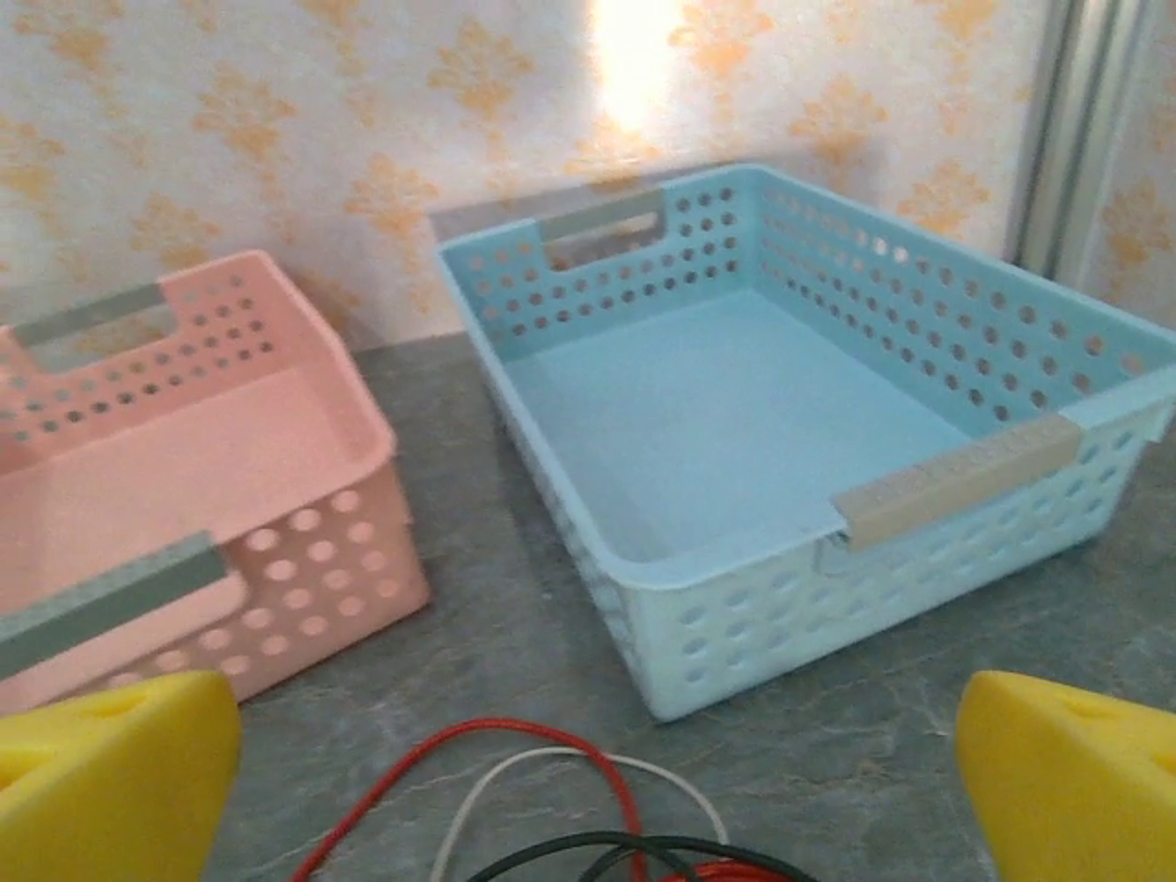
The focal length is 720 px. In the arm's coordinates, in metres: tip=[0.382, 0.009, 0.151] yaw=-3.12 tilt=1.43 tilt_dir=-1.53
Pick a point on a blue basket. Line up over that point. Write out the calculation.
Blue basket: pixel (798, 418)
Spot straight below the gripper: below the picture
Error right in the picture ≈ 0.083 m
Error up in the picture ≈ 0.244 m
Picture right, in the arm's axes = (cos(yaw), sin(yaw)) = (cos(-3.12), sin(-3.12)) = (-1.000, -0.022)
Picture up, in the arm's axes = (-sin(yaw), cos(yaw)) = (0.022, -1.000)
Move = error right × picture right + error up × picture up = 0.083 × (-1.000, -0.022) + 0.244 × (0.022, -1.000) = (-0.078, -0.246) m
Target = tip + move = (0.382, 0.009) + (-0.078, -0.246) = (0.304, -0.237) m
Distance to move = √((-0.078)² + (-0.246)²) = 0.258 m
Lined up to begin with (within 0.02 m)? 0.258 ≥ 0.02, so no
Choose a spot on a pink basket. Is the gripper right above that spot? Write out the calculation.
Pink basket: pixel (271, 528)
Spot straight below the gripper: below the picture
Error right in the picture ≈ -0.117 m
Error up in the picture ≈ 0.120 m
Picture right, in the arm's axes = (cos(yaw), sin(yaw)) = (cos(-3.12), sin(-3.12)) = (-1.000, -0.022)
Picture up, in the arm's axes = (-sin(yaw), cos(yaw)) = (0.022, -1.000)
Move = error right × picture right + error up × picture up = -0.117 × (-1.000, -0.022) + 0.120 × (0.022, -1.000) = (0.120, -0.117) m
Target = tip + move = (0.382, 0.009) + (0.120, -0.117) = (0.502, -0.108) m
Distance to move = √(0.120² + (-0.117)²) = 0.168 m
Lined up (within 0.02 m)? 0.168 ≥ 0.02, so no
